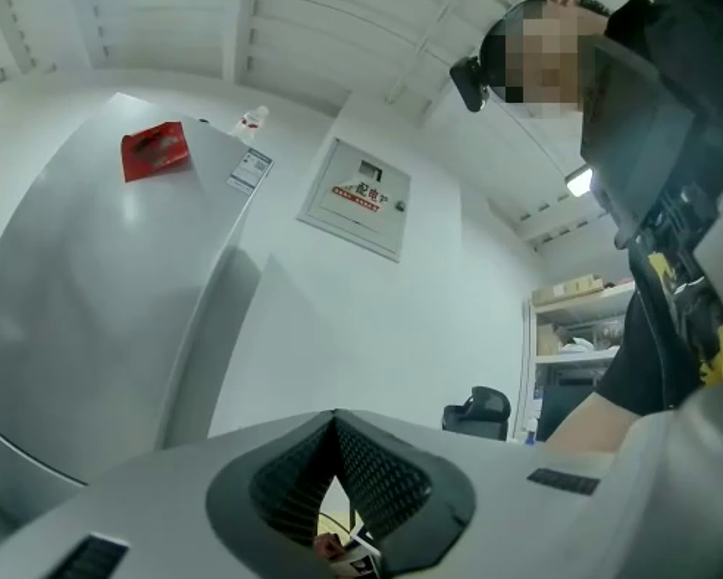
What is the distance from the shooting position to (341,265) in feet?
2.78

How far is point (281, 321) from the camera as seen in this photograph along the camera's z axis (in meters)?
0.70

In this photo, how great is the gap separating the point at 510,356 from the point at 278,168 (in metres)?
2.05

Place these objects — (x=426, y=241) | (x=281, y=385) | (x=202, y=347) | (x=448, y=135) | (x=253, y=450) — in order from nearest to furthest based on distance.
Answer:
1. (x=253, y=450)
2. (x=281, y=385)
3. (x=202, y=347)
4. (x=426, y=241)
5. (x=448, y=135)

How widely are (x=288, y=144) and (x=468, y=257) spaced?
141.5 cm

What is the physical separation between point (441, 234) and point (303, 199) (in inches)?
28.73

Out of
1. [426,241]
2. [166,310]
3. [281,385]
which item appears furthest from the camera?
[426,241]

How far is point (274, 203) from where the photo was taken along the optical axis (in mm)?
1019

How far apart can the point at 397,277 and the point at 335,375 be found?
1.568 ft

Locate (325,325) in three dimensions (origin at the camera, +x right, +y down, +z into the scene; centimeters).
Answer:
(-12.5, 12.7, 76.2)

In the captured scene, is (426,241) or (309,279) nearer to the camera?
(309,279)

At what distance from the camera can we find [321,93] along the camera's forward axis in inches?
53.05

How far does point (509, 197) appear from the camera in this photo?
1.92 m

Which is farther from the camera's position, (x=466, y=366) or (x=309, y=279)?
(x=466, y=366)

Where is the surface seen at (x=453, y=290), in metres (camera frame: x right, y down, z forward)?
(0.460, 0.002, 1.083)

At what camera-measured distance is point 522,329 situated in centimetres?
169.9

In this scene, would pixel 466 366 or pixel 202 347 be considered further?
pixel 466 366

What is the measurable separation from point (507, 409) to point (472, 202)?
1631 mm

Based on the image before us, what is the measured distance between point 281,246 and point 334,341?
39.6 centimetres

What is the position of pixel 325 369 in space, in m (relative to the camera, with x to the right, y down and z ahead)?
(-0.120, 0.275, 0.722)

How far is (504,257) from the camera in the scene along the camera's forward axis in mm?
1829

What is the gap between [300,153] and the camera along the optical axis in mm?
1176

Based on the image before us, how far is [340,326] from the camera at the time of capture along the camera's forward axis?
0.78 metres
